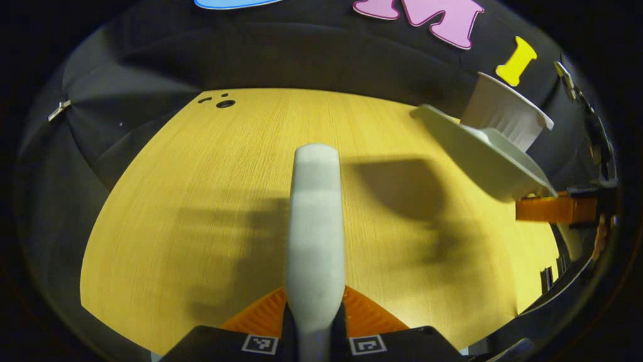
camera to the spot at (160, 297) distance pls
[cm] 14.3
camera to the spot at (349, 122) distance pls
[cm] 46.4
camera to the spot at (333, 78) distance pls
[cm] 55.1
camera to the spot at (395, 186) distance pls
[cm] 32.3
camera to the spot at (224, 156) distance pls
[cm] 33.2
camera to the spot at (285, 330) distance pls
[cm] 7.3
